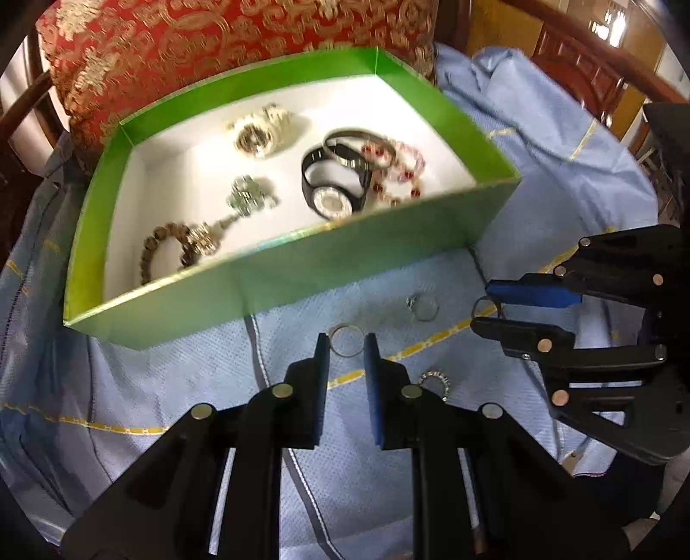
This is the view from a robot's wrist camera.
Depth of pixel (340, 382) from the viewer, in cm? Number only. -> 14.5
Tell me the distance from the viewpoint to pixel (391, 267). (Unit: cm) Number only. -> 17.0
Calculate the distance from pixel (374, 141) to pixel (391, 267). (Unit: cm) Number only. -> 12.0
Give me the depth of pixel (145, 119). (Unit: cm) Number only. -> 16.7
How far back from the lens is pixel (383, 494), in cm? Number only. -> 11.2
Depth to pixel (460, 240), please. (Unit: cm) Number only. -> 17.1
